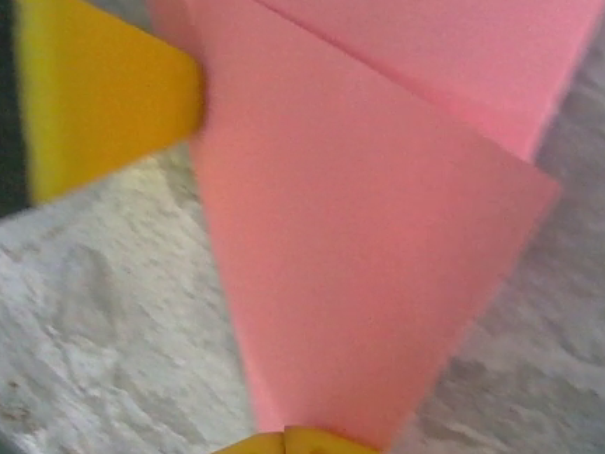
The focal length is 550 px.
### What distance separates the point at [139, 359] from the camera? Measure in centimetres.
14.0cm

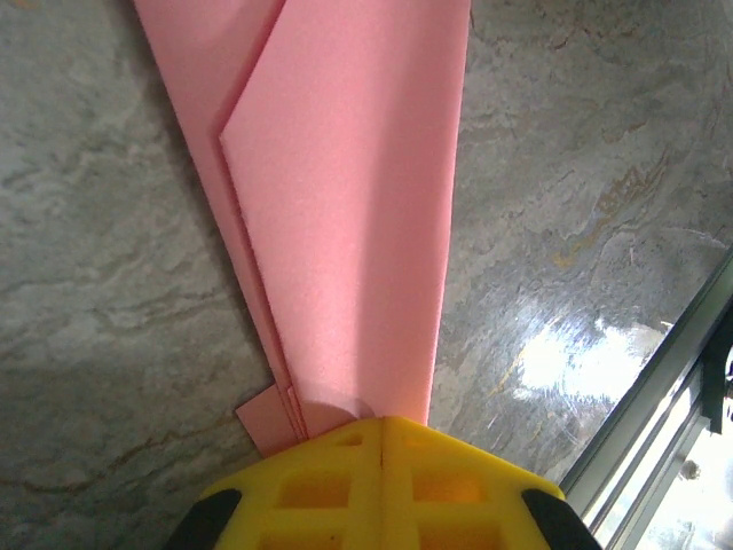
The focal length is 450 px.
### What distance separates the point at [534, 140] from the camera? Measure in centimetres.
11.0cm

